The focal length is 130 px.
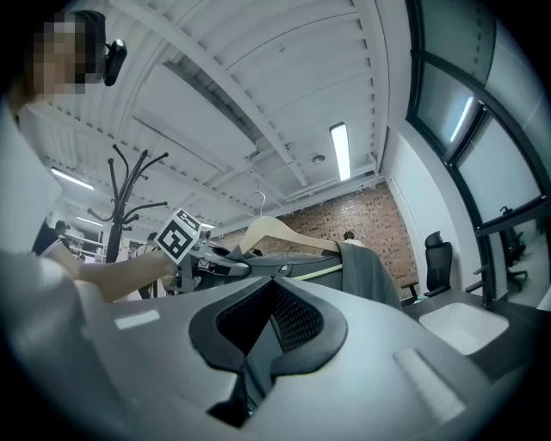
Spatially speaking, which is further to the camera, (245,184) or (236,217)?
(236,217)

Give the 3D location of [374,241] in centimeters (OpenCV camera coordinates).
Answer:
(185.0, 49.0, 207.6)

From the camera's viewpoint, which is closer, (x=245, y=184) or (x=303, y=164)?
(x=303, y=164)

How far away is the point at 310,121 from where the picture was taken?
152.1 centimetres

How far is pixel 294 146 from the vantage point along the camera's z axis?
1914mm

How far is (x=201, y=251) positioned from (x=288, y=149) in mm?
2091

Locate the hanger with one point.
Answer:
(280, 232)

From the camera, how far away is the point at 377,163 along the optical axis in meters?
2.039

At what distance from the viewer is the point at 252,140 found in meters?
1.460

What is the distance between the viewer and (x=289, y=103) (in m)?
1.276

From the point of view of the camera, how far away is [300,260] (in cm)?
26.8

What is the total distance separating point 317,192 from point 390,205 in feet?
5.195

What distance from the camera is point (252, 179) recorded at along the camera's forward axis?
8.491ft

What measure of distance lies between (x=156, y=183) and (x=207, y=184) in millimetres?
1145

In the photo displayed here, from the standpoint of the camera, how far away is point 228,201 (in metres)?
3.014

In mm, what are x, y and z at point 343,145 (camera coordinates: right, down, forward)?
(871, -885, 1429)

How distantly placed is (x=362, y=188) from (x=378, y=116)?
1.472 metres

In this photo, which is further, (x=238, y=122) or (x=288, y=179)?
(x=288, y=179)
